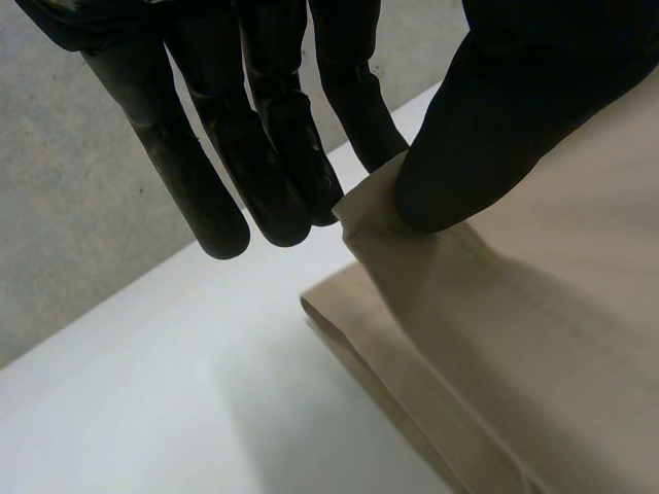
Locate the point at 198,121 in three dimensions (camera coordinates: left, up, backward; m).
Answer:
(0.182, 0.178, -0.556)

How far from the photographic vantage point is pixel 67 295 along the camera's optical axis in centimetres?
53.7

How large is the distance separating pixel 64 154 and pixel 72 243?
0.113m

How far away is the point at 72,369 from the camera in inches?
16.75

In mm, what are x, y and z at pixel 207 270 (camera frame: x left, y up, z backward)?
(146, -24, -481)

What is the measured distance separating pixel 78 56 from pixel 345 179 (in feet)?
1.160

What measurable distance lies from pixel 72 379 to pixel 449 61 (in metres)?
0.750

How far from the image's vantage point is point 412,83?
0.708m

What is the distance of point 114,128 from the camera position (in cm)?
51.6

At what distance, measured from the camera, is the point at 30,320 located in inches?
20.63

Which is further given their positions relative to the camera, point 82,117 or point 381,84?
point 381,84

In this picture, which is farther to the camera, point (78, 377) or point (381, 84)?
point (381, 84)

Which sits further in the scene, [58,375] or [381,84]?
[381,84]

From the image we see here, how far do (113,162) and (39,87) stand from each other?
0.110 meters

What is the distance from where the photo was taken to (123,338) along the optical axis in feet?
1.424

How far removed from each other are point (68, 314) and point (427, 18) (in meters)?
0.729

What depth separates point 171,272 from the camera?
1.744 ft

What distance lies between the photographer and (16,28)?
1.473ft

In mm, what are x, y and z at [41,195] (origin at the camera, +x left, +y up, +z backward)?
(358, 69, -496)

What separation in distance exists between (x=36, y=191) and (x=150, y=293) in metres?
0.187

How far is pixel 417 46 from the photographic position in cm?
69.4
